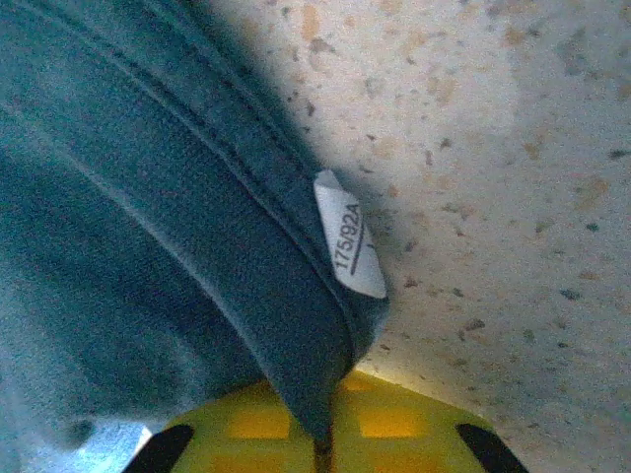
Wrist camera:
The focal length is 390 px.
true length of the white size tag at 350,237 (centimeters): 2
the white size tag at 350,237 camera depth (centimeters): 7
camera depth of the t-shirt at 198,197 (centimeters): 6
